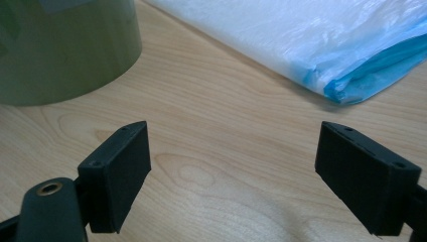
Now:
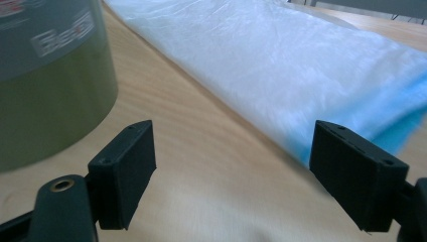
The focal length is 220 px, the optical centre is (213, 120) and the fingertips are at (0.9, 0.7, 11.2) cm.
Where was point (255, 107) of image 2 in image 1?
[262, 46]
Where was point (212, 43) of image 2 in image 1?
[225, 8]
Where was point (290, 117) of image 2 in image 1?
[294, 50]
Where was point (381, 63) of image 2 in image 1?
[386, 5]
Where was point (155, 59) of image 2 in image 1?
[173, 25]
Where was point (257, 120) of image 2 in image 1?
[264, 56]
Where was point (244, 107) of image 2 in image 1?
[252, 48]
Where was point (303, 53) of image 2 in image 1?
[310, 7]
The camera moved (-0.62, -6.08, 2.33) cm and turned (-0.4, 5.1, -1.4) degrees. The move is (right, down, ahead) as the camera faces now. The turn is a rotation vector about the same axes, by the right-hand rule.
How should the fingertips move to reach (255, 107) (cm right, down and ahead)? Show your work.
In image 1: (262, 46)
Lens distortion: small
Corrected for the turn = (262, 46) rotated by (0.4, -5.1, 1.4) degrees = (244, 46)
Parallax in y = 46 - 107 = -61 px
Pixels from centre = 46 - 120 = -74 px
Depth = (focal length × move down - pixels from centre × move ahead) / parallax = (220 × (-6.08) - (-74) × 2.33) / (-61) = (-1337.6 - (-172.42)) / (-61) = -1165.18 / (-61) = 19.1 cm
Right of the camera = (x - centre x) × depth / focal length = (255 - 213) × 19.1 / 220 = 3.6 cm
Down from the camera = (y - centre y) × depth / focal length = (107 - 120) × 19.1 / 220 = -1.1 cm
From the fingertips = (right, down, depth) - fingertips = (3.6, -1.1, 19.1) - (0.9, 0.7, 11.2) = (2.7, -1.8, 7.9) cm
Between the fingers? no
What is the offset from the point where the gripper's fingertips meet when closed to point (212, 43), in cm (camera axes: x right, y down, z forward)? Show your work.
In image 1: (225, 8)
Lens distortion: small
Corrected for the turn = (225, 8) rotated by (0.4, -5.1, 1.4) degrees = (208, 6)
Parallax in y = 6 - 43 = -37 px
Pixels from centre = 6 - 120 = -114 px
Depth = (focal length × move down - pixels from centre × move ahead) / parallax = (220 × (-6.08) - (-114) × 2.33) / (-37) = (-1337.6 - (-265.62)) / (-37) = -1071.98 / (-37) = 29.0 cm
Right of the camera = (x - centre x) × depth / focal length = (212 - 213) × 29.0 / 220 = -0.1 cm
Down from the camera = (y - centre y) × depth / focal length = (43 - 120) × 29.0 / 220 = -10.2 cm
From the fingertips = (right, down, depth) - fingertips = (-0.1, -10.2, 29.0) - (0.9, 0.7, 11.2) = (-1.0, -10.9, 17.8) cm
Between the fingers? no
